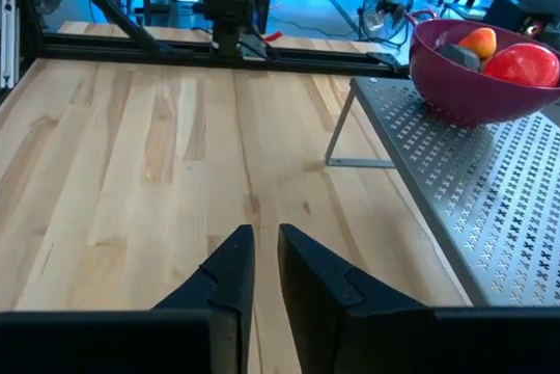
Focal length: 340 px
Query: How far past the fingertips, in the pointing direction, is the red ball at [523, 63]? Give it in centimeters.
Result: approx. 21.3 centimeters
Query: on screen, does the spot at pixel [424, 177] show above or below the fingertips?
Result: above
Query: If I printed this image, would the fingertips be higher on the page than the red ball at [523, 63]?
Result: no
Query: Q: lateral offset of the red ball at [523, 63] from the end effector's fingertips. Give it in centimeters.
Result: right: 23.5 centimeters
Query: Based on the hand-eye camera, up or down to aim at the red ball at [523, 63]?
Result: up
